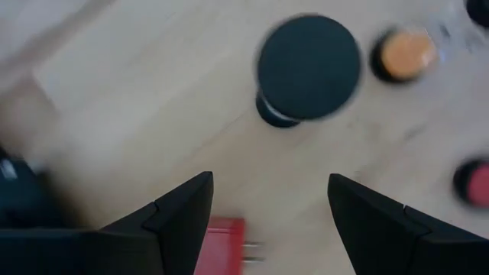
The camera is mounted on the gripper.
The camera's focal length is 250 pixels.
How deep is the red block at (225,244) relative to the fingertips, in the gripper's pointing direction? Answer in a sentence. Measured along the approach axis, the fingertips are short of the red block at (225,244) by 2 in.
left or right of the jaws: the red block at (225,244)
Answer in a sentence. The red block at (225,244) lies to the gripper's left.
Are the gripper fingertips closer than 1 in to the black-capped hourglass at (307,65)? no
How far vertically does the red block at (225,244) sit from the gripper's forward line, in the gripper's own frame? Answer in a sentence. The TCP, moving up or down in the tool frame to center on the red block at (225,244), needs to go 3 in down.
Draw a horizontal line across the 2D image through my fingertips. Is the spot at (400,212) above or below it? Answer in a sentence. The spot at (400,212) appears below the fingertips in the 2D image.
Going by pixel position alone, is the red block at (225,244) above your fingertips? No.
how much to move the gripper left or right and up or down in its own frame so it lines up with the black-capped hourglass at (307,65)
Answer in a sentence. Aligning the claw with the black-capped hourglass at (307,65) in the tool frame takes 1 in right and 2 in up.
